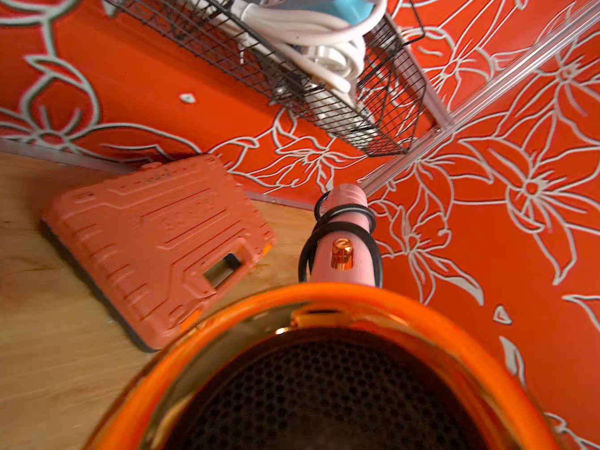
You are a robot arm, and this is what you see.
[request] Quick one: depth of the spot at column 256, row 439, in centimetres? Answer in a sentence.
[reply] Seen from the camera, the spot at column 256, row 439 lies at a depth of 6.8 centimetres.
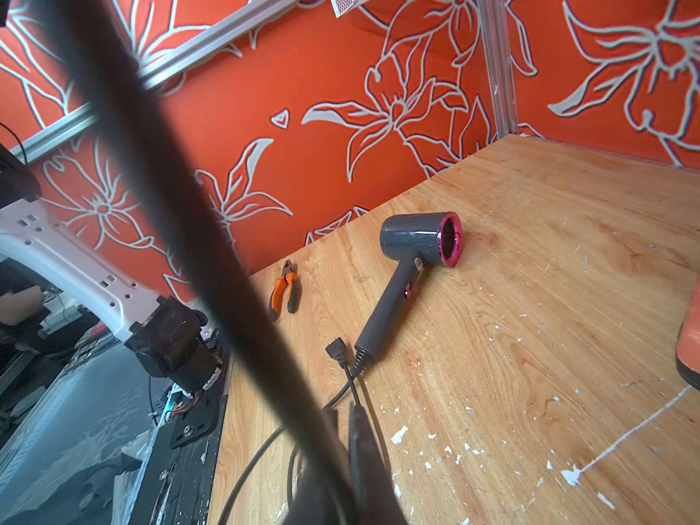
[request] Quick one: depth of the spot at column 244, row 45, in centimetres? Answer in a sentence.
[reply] Seen from the camera, the spot at column 244, row 45 lies at a depth of 55.6 centimetres.
